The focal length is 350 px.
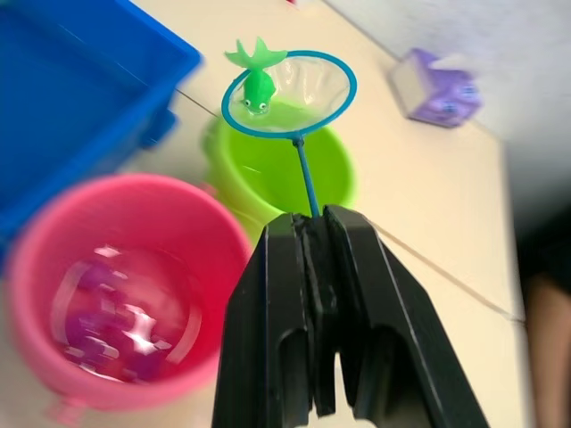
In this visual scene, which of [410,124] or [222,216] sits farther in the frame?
[410,124]

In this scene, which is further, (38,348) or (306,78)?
(306,78)

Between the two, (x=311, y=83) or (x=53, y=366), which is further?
(x=311, y=83)

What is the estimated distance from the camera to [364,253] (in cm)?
6.6

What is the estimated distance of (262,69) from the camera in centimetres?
21.9

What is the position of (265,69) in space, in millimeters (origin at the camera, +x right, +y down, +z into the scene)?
(-13, -92, 226)

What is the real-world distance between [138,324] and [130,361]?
2.2 cm

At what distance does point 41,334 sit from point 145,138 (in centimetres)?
19.5

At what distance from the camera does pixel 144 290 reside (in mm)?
228

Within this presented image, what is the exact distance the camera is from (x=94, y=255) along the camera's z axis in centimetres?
21.6

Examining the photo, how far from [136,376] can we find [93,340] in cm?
3.3

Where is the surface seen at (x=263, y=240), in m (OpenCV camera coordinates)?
(-0.005, 0.006, 0.071)

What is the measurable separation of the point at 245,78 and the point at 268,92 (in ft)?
0.07

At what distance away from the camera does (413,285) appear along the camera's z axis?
2.48 inches

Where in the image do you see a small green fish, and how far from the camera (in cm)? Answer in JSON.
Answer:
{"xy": [255, 86], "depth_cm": 21.2}

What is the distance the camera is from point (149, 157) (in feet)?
0.98

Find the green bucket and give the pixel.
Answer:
(278,167)

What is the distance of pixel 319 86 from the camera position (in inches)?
8.09

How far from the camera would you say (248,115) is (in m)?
0.20
